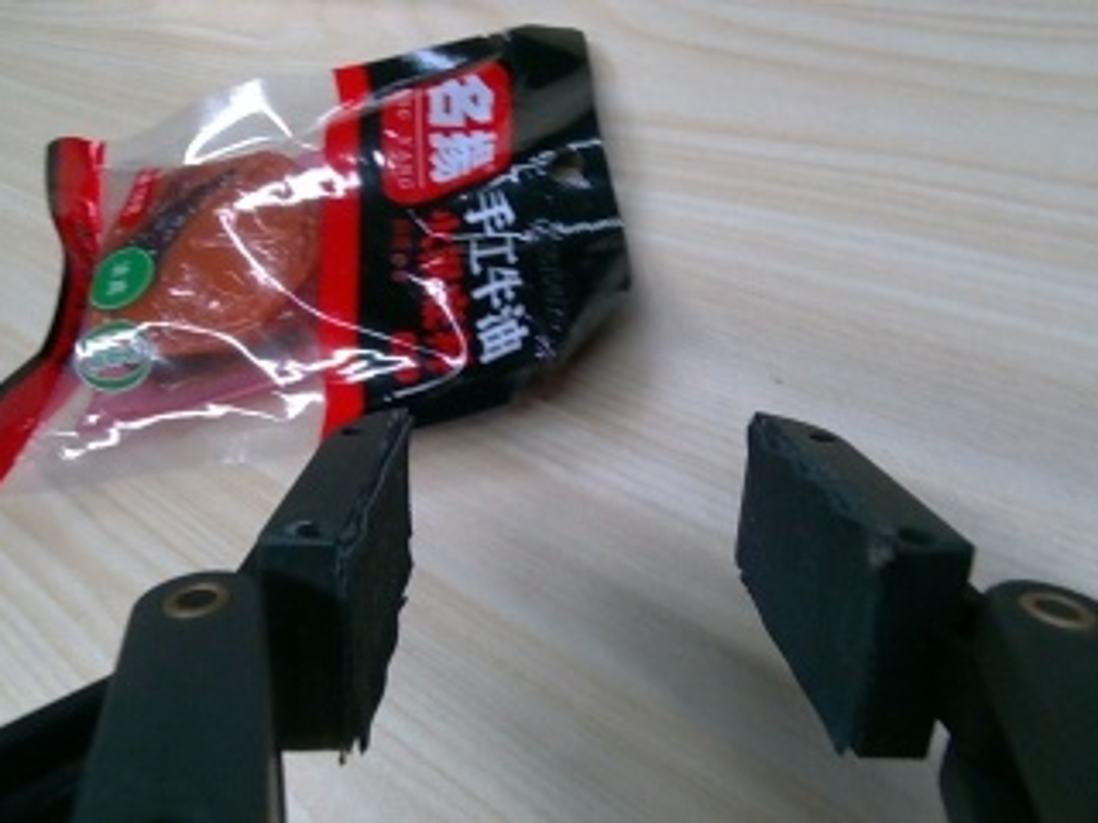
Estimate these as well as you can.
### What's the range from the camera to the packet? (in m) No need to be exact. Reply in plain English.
About 0.17 metres.

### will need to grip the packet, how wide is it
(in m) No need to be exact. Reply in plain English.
Around 0.13 metres across.

